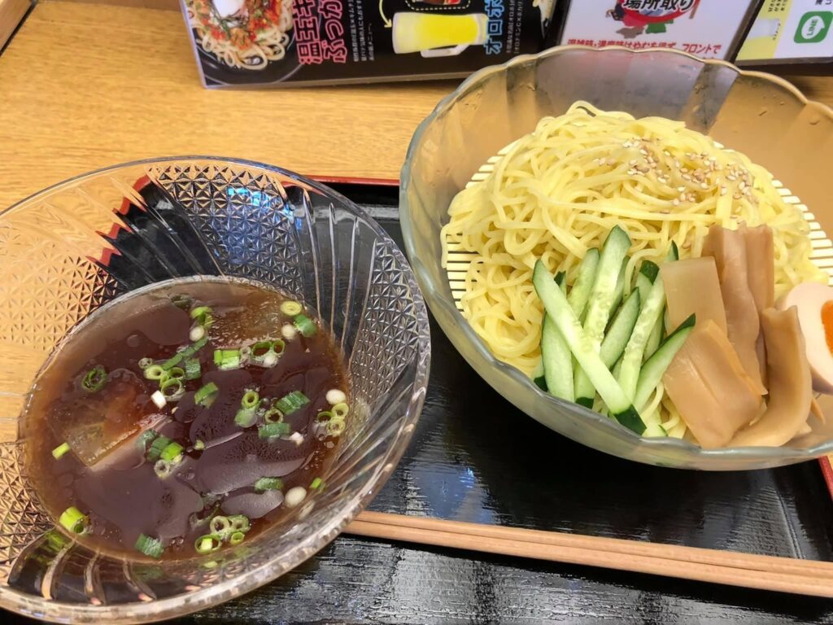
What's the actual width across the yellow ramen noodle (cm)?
14.6
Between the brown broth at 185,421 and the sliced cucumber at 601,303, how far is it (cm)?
16.4
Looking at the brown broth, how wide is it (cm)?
11.6
